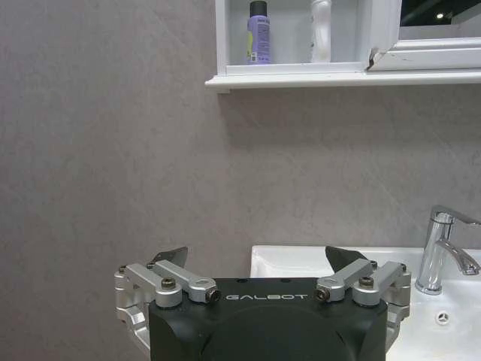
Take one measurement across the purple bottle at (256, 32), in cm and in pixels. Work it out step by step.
True size ≈ 4.1 cm
Edge pixels: (248, 32), (269, 32)
Apparent size = 269 - 248 = 21 px
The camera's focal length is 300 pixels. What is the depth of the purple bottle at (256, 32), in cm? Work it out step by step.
Distance from the camera = focal length * true size / apparent size = 300 * 4.1 / 21 = 58.6 cm
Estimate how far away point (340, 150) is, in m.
0.674
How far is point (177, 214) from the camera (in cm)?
74.4
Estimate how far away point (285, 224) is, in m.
0.724
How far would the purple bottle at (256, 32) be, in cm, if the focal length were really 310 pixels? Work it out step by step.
Distance from the camera = focal length * true size / apparent size = 310 * 4.1 / 21 = 60.5 cm
